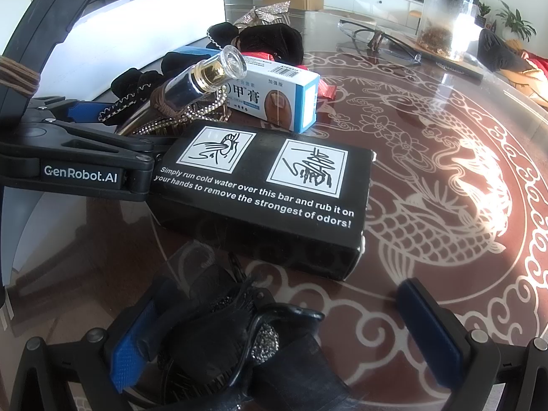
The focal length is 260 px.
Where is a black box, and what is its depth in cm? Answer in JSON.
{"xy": [272, 196], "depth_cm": 9.9}
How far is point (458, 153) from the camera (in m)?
0.169
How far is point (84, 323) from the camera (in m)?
0.092
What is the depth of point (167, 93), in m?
0.119
